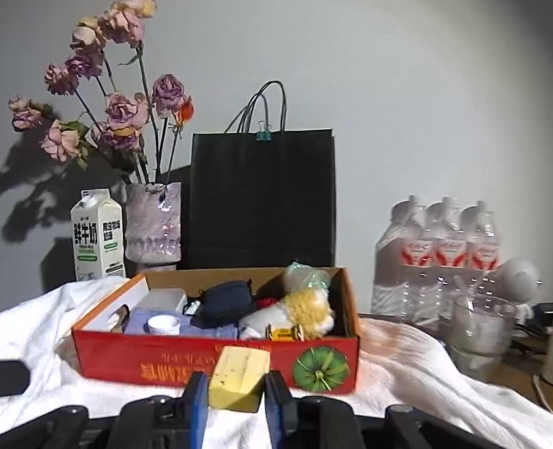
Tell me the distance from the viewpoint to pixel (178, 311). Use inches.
Somewhere near 21.1 inches.

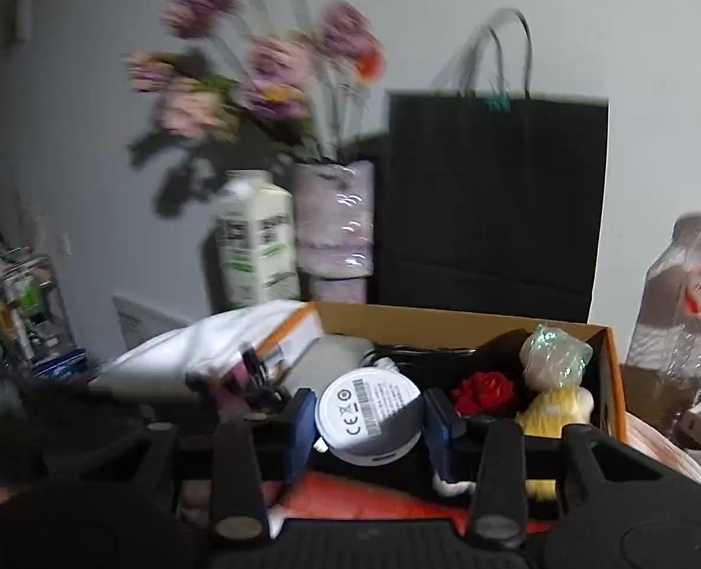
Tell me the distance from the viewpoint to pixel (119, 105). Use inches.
Somewhere near 35.6 inches.

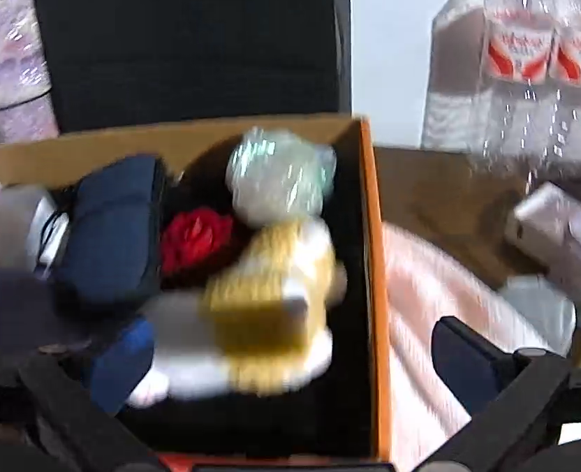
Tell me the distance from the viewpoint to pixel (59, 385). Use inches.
Somewhere near 3.1 inches.

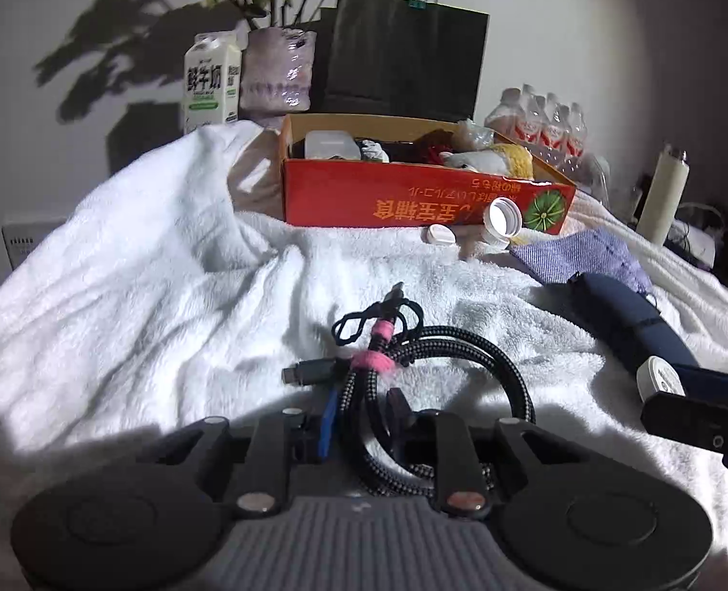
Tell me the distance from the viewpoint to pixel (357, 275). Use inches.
Somewhere near 8.9 inches.

